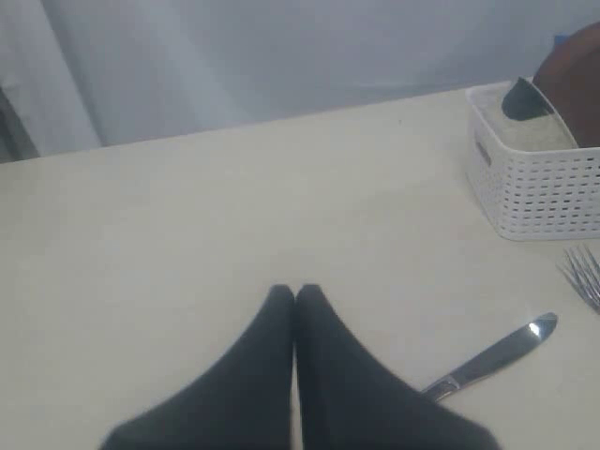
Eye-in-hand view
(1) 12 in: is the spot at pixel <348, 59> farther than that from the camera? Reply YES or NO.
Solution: YES
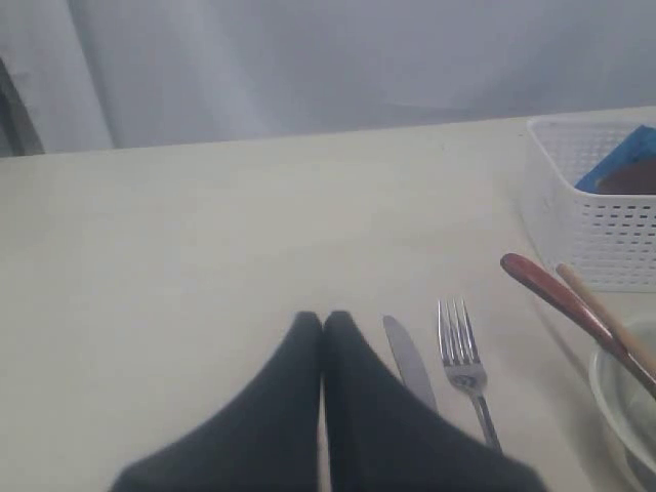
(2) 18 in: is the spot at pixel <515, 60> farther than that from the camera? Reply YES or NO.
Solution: YES
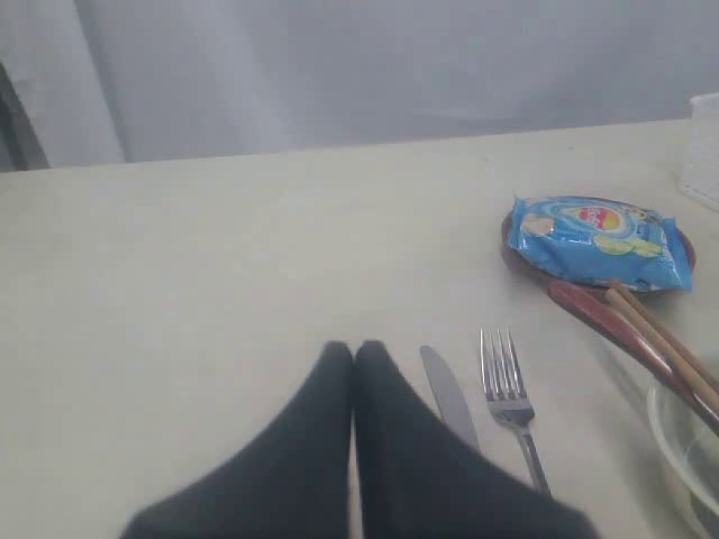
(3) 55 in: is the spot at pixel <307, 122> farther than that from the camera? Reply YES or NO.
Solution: NO
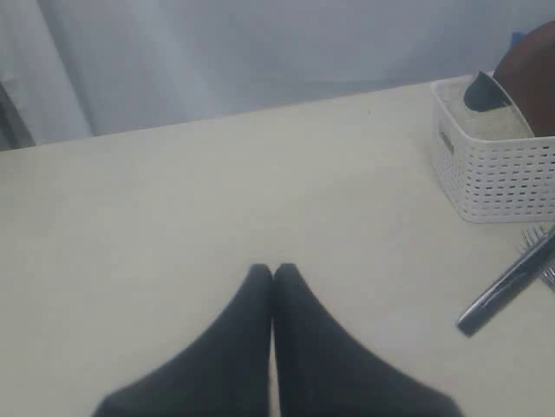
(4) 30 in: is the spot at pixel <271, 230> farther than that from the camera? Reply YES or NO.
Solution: NO
